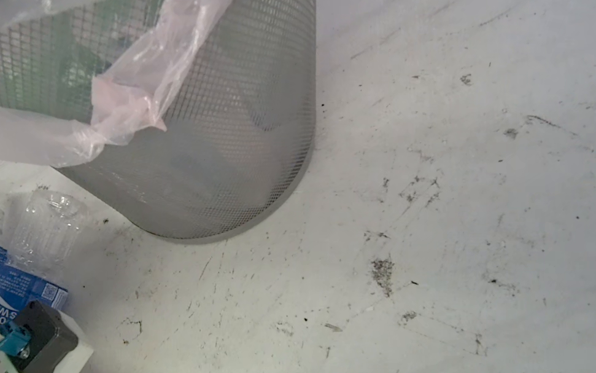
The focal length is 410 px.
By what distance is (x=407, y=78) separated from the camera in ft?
1.344

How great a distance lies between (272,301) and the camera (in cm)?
33.9

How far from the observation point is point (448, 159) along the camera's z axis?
375 millimetres

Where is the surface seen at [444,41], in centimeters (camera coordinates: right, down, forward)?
(11.9, -11.7, 42.1)

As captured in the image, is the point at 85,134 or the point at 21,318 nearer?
the point at 85,134

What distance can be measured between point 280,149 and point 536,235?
0.614 ft

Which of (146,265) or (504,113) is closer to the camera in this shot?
(146,265)

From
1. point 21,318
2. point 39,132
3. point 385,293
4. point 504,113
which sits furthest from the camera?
point 504,113

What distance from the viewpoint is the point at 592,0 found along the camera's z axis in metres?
0.419

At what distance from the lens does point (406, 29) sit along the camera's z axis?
432 millimetres

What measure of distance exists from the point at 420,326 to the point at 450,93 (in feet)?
0.609

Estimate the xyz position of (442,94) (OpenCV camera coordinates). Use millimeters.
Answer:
(112, -71, 399)

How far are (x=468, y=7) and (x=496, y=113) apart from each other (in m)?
0.105

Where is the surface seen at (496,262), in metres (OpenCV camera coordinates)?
(0.132, 0.052, 0.339)

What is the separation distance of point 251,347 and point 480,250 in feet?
0.588

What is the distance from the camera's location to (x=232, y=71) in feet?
0.660

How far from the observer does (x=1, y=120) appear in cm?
13.0

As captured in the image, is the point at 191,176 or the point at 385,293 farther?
the point at 385,293

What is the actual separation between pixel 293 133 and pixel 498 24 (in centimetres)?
21.6

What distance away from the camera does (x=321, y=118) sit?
405 mm

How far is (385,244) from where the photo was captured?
35.1 centimetres

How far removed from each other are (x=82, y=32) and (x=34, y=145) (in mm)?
48

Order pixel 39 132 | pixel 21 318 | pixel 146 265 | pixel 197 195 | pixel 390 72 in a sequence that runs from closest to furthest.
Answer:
pixel 39 132 → pixel 21 318 → pixel 197 195 → pixel 146 265 → pixel 390 72
